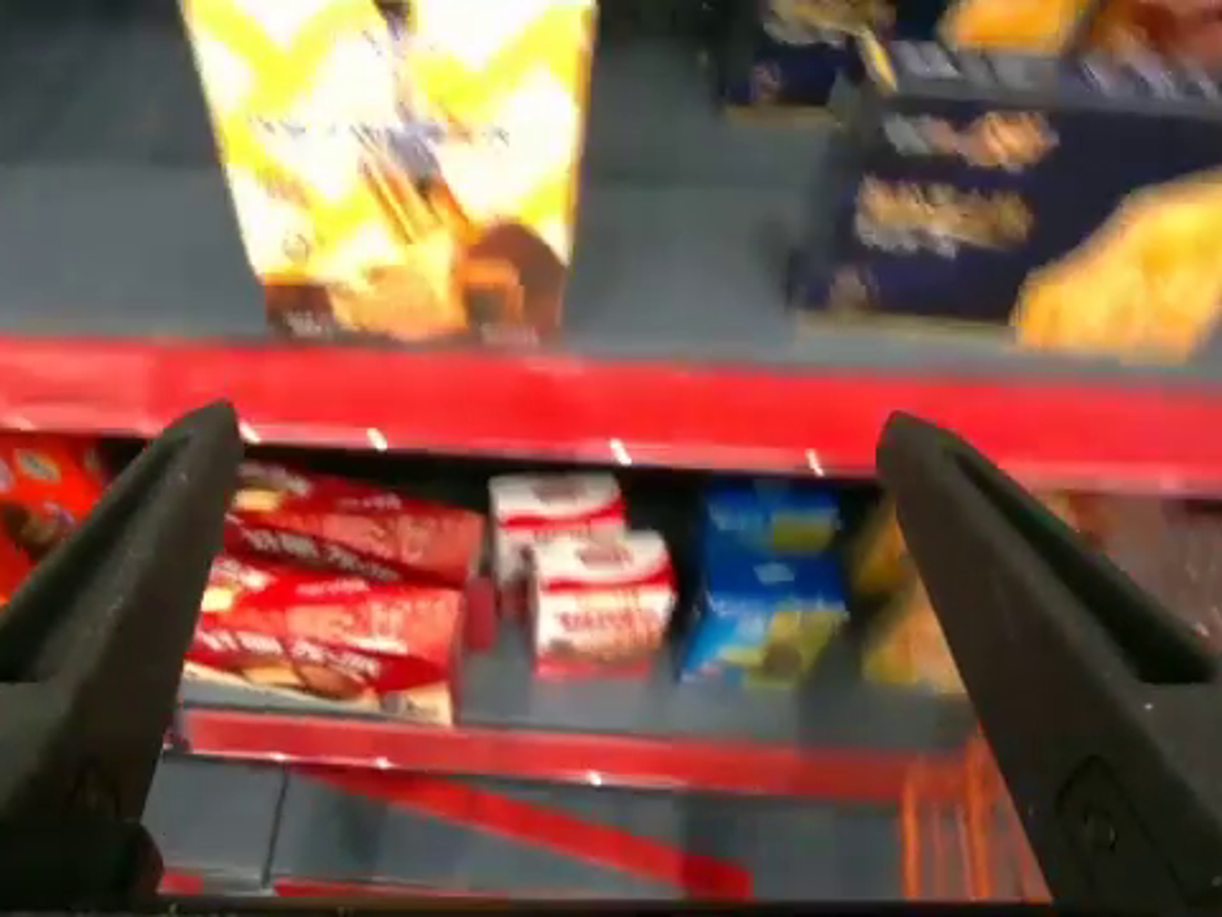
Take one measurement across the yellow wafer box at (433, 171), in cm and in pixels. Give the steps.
True span: about 11.3 cm
Opposite edges: (225, 171), (579, 171)
Span in the image = 579 - 225 = 354 px
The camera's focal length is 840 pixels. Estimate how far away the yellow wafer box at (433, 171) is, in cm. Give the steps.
Distance from the camera = focal length * true span / span in the image = 840 * 11.3 / 354 = 26.8 cm
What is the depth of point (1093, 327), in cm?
33.3
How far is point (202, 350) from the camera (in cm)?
33.1
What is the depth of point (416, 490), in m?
0.745
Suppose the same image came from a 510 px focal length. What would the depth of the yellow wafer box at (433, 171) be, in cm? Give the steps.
Distance from the camera = focal length * true span / span in the image = 510 * 11.3 / 354 = 16.3 cm
